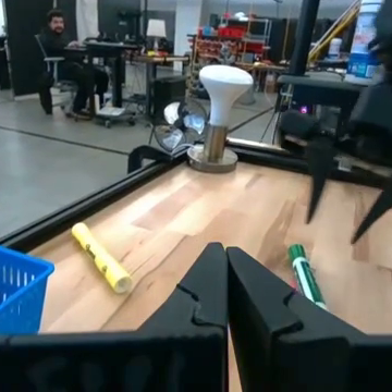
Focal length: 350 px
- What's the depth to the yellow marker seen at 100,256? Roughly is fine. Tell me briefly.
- It's about 0.3 meters away.
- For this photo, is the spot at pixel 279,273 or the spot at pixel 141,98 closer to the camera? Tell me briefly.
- That's the spot at pixel 279,273.
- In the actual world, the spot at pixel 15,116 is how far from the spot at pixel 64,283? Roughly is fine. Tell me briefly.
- They're about 4.7 meters apart.
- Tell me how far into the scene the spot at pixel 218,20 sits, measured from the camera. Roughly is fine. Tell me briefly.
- Somewhere near 5.2 meters.
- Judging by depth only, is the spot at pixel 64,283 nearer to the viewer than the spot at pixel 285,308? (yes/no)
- no
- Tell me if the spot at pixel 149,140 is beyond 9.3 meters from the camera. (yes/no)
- no
